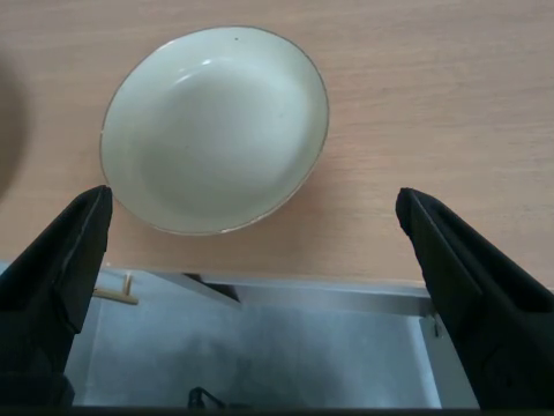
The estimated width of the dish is 0.142 metres.
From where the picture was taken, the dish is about 0.253 metres away.
